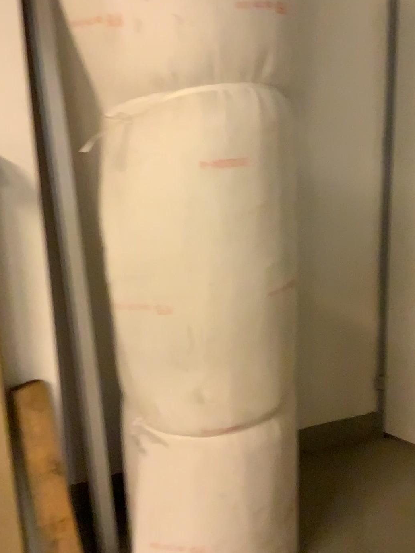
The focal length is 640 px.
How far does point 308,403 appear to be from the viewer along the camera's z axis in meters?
2.77

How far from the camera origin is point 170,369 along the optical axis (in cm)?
174

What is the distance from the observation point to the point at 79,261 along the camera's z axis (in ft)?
7.35

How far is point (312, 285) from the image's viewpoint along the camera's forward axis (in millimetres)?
2597

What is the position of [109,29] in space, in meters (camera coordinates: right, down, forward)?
(-0.23, -0.59, 1.52)

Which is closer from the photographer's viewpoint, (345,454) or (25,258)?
(25,258)

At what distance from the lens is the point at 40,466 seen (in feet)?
6.13

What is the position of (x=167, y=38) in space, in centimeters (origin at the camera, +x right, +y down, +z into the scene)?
(-9, -56, 149)

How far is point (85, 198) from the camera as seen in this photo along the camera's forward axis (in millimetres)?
2170

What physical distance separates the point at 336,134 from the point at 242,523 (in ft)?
4.75

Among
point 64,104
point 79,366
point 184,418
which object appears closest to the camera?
point 184,418

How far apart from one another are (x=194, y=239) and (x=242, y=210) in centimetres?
15

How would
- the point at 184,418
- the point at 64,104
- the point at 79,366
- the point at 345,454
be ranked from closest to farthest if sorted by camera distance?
the point at 184,418 → the point at 64,104 → the point at 79,366 → the point at 345,454

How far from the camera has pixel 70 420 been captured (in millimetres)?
2163

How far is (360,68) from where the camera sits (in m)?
2.43

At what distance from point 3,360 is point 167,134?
2.70 ft

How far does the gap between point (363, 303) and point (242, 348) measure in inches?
44.1

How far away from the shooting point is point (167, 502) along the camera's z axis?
1.87 meters

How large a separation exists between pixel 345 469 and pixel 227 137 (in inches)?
64.2

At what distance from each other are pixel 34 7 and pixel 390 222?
1526 millimetres

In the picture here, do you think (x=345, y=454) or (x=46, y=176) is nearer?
(x=46, y=176)

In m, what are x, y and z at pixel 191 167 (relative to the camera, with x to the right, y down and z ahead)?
(-0.04, -0.27, 1.57)

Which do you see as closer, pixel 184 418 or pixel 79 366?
pixel 184 418
